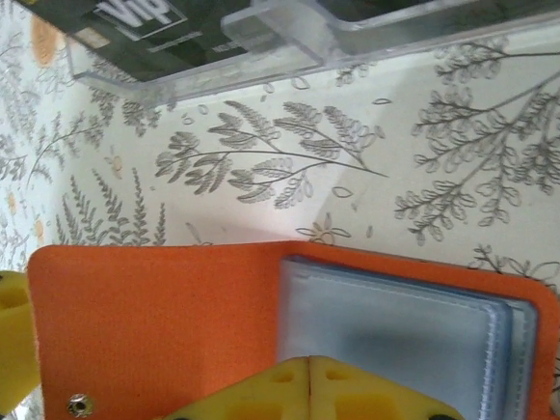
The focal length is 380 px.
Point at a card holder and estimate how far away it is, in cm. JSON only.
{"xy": [441, 343], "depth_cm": 8.8}
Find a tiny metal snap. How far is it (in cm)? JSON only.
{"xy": [80, 406], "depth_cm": 11.2}
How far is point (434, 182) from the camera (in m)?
0.095
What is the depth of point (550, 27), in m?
0.077
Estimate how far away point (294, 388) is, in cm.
7.3
